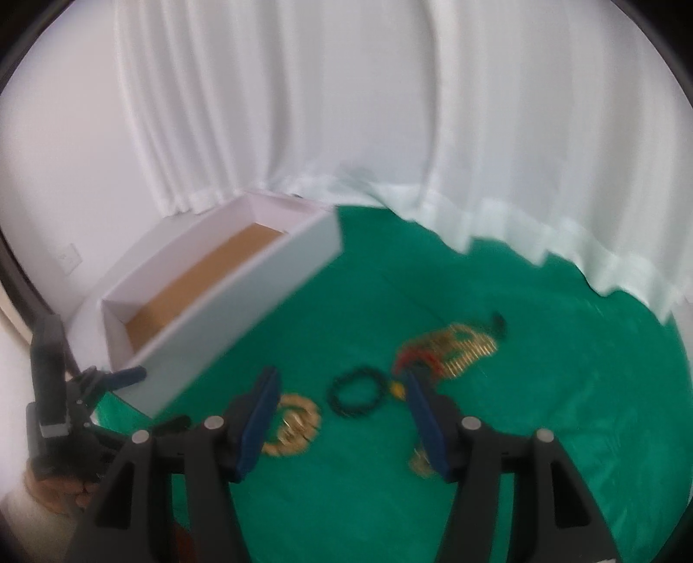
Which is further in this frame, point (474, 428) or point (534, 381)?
point (534, 381)

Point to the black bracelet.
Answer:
[355, 392]

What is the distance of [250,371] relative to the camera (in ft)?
1.230

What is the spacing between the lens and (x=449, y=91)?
352 millimetres

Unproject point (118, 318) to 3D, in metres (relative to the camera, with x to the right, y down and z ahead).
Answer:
(-0.531, 0.049, 0.470)

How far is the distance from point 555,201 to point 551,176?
0.152 feet

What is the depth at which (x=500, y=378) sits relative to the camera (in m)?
0.305

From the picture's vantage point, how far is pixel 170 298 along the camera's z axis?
527mm

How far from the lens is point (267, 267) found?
1.357 feet

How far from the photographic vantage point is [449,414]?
0.081m

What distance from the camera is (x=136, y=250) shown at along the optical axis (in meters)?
0.810

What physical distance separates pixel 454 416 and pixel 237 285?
0.363 metres

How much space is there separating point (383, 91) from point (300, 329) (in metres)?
0.496

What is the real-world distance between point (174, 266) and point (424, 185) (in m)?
0.617

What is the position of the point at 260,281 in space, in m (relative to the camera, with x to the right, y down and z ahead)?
(-0.128, -0.027, 0.413)

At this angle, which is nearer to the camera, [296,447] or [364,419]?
[296,447]

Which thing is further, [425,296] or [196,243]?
[196,243]

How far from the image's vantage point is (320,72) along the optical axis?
42.6cm
